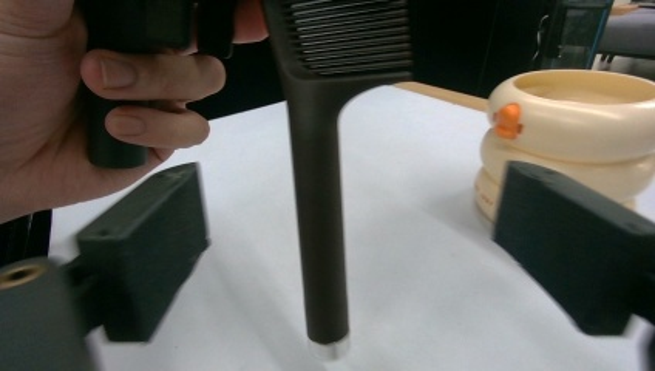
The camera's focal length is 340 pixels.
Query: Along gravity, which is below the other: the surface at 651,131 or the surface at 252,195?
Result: The surface at 252,195.
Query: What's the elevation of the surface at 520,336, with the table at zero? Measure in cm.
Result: Around 0.0 cm.
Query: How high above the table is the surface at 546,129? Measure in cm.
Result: Around 8.8 cm.
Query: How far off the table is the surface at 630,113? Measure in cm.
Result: Around 9.8 cm.
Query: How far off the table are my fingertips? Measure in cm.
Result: Around 10.4 cm.
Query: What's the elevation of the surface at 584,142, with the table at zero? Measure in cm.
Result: Around 8.4 cm.
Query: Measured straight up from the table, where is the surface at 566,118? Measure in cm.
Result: Around 9.5 cm.
